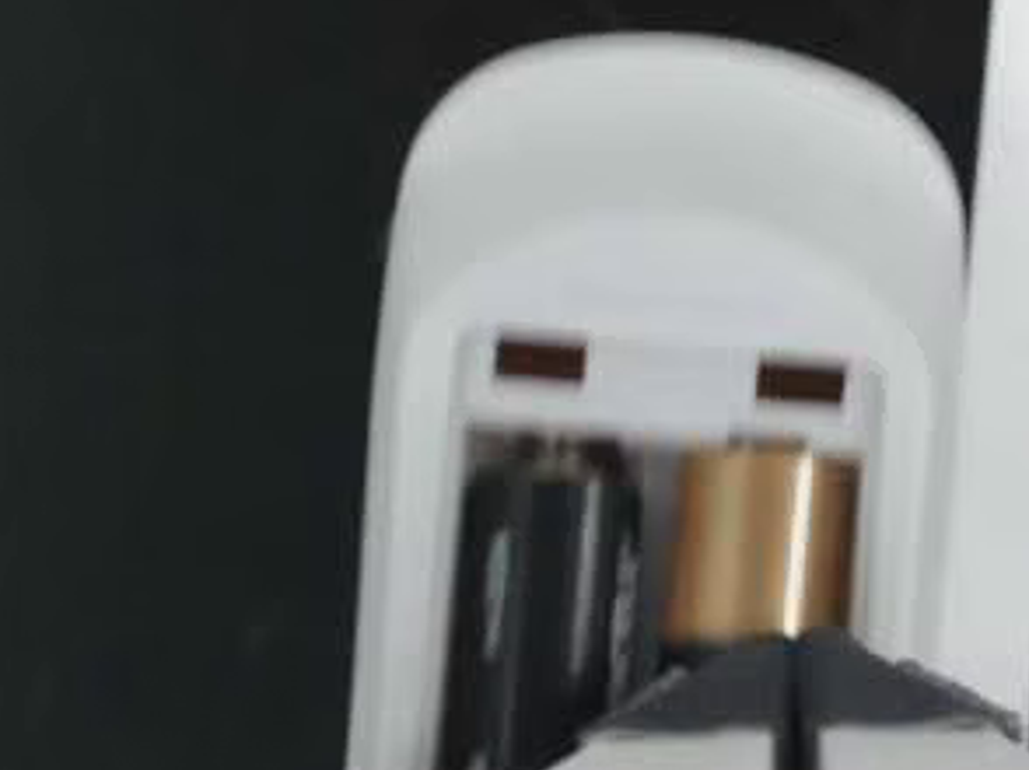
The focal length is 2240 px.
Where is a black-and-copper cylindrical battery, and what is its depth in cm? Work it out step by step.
Position in the image: (551, 512)
Opposite edges: (452, 628), (630, 646)
Size in the image = √((630 − 452)² + (646 − 628)²) = 179 px
Real size ≈ 1.4 cm
Distance = focal length × real size ÷ size in the image = 2240 × 1.4 ÷ 179 = 17.5 cm
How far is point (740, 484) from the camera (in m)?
0.169
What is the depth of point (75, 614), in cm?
18.6
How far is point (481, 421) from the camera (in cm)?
17.2
